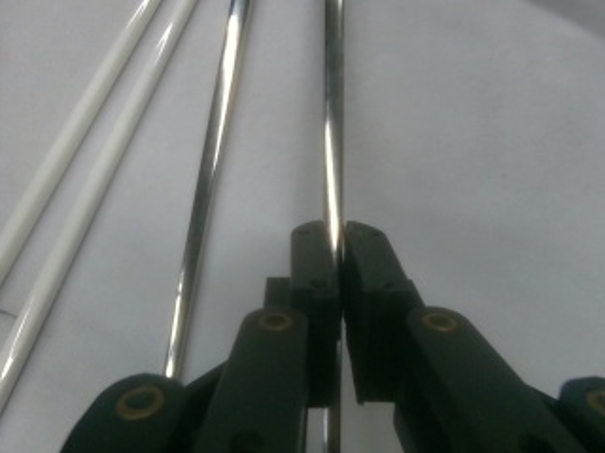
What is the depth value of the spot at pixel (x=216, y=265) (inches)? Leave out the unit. 5.2
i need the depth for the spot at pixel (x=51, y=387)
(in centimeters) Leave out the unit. 13.2
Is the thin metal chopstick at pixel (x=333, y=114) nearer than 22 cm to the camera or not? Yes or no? yes
